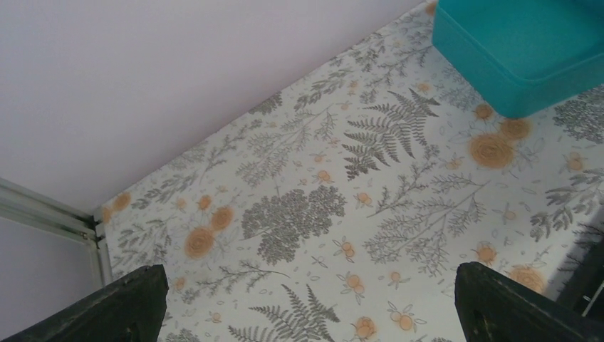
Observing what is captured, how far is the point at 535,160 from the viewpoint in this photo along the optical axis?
12.94 inches

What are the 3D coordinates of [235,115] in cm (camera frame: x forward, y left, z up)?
(48.6, 10.7, 8.7)

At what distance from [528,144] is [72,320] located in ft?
1.346

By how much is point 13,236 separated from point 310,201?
14.03 inches

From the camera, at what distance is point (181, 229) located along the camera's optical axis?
0.404 meters

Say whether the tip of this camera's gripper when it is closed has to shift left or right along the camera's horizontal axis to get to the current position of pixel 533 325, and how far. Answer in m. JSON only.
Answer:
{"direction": "right", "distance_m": 0.045}

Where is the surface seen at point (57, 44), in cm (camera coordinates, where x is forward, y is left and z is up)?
(30.8, 24.9, 12.7)

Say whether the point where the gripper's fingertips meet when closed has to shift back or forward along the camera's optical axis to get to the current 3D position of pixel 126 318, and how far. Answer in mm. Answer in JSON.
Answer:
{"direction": "back", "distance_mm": 19}

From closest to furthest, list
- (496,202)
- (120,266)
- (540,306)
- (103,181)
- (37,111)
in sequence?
(540,306), (496,202), (37,111), (120,266), (103,181)

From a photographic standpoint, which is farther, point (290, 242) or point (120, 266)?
point (120, 266)

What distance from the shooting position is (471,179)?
0.337 meters

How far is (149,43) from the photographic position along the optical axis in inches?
13.86

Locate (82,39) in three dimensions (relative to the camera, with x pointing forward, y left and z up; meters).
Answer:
(0.316, 0.229, 0.135)

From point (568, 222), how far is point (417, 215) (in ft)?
0.450

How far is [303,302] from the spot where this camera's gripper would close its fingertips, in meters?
0.248

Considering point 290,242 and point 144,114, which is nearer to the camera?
point 290,242

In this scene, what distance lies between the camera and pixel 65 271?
402 mm

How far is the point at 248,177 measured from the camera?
0.417 m

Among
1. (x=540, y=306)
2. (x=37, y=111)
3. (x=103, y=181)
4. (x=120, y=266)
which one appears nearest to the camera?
(x=540, y=306)

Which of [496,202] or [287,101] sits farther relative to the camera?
[287,101]

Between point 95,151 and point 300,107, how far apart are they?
11.42 inches

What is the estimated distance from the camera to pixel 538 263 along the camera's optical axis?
0.283 m

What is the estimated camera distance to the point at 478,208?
0.320m

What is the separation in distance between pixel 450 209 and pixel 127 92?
0.405 metres

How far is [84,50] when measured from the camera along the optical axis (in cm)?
32.5

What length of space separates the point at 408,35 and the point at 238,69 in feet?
0.858

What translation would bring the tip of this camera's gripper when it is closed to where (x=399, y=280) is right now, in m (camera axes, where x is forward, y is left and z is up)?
(0.212, -0.094, -0.076)
